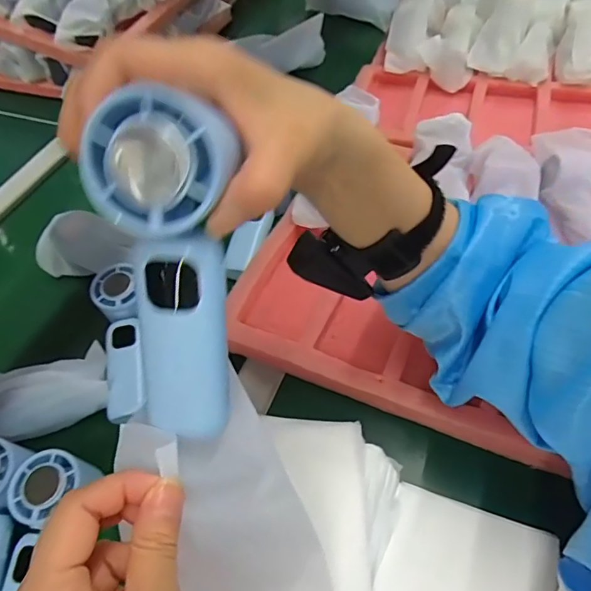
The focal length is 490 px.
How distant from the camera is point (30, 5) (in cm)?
65.3

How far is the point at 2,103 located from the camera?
0.785 meters

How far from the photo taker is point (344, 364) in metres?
0.434

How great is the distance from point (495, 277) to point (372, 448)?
0.166 meters

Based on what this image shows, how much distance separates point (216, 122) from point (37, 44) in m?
0.666

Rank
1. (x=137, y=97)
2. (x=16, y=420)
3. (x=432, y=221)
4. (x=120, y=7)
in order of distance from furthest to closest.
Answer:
(x=120, y=7) > (x=16, y=420) > (x=432, y=221) > (x=137, y=97)

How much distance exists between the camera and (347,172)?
0.268 meters

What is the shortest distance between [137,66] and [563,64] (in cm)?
66.6

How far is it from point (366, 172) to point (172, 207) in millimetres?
125

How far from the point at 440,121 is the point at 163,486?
18.71 inches

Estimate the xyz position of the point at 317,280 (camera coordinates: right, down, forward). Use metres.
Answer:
(0.016, -0.011, 0.358)

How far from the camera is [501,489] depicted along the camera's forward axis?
38.5cm

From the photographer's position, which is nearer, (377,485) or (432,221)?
(432,221)

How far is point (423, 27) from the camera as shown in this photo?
735 mm

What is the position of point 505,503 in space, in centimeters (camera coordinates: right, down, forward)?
(16.4, 16.3, 37.9)

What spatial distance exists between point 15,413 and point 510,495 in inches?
16.39

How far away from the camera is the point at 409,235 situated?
12.51 inches

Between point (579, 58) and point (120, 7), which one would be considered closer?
point (579, 58)

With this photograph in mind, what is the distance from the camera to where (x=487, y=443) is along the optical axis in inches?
15.56

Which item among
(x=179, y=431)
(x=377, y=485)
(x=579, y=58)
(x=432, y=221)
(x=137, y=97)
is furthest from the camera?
(x=579, y=58)

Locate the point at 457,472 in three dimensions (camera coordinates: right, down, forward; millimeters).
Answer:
(132, 145, 398)

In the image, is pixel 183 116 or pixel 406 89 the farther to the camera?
pixel 406 89

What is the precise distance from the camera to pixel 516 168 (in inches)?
20.26
